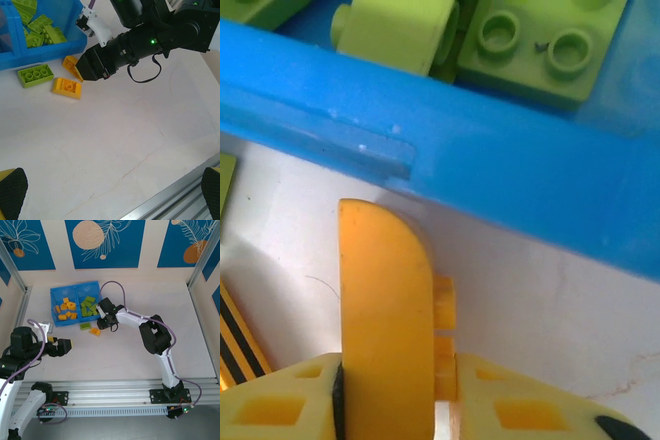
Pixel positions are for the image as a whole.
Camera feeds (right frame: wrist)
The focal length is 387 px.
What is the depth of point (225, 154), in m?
0.109
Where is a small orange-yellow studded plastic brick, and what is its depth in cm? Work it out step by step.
Position in the image: (383, 284)
Endpoints: (343, 335), (434, 333)
Span in pixels = sqrt((434 - 343)^2 + (335 - 333)^2) = 91 px
True span ≈ 1.9 cm
Depth = focal length * true span / span in pixels = 387 * 1.9 / 91 = 8.1 cm
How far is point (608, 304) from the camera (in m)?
0.098
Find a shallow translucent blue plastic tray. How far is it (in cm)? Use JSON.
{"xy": [541, 177], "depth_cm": 4.8}
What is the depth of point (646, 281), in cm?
9.6
